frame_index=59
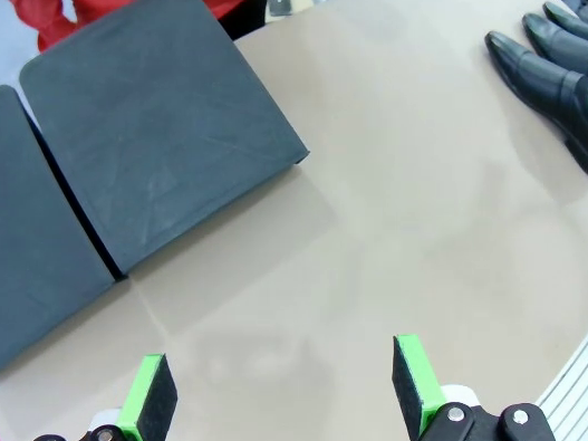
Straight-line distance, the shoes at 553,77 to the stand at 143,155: 53.7 centimeters.
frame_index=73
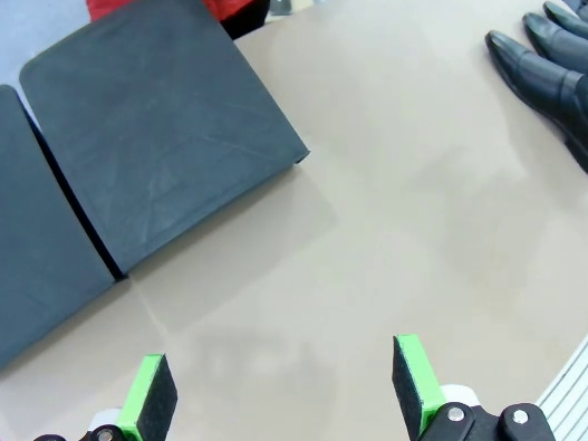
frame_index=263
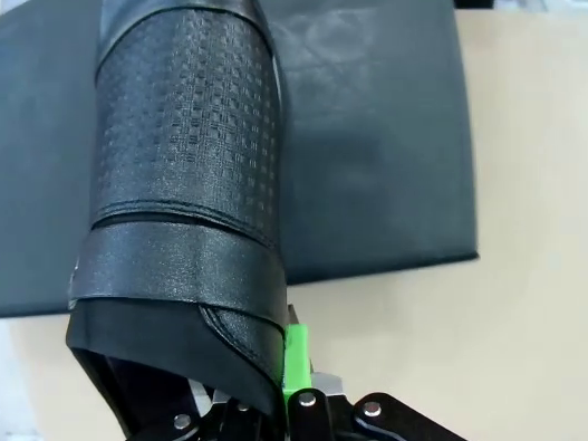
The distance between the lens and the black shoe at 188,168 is 10.9 centimeters.
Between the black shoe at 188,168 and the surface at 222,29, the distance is 4.8 centimeters.
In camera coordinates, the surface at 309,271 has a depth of 28.0 centimeters.
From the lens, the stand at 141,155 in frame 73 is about 35.9 centimeters away.
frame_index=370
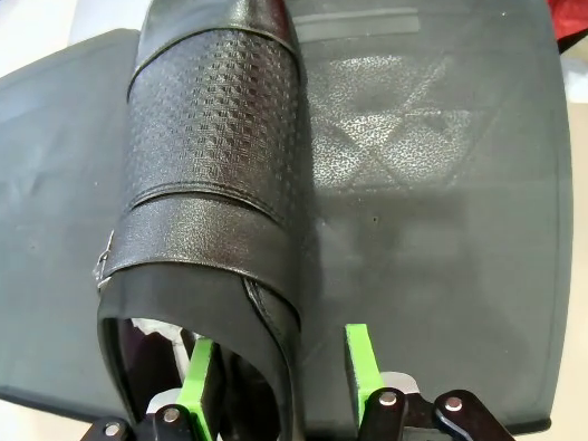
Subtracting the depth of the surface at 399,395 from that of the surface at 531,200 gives 7.8 centimeters.
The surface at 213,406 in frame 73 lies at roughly 36.6 centimeters from the camera.
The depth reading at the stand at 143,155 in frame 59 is 35.9 centimeters.
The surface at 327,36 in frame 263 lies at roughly 23.9 centimeters from the camera.
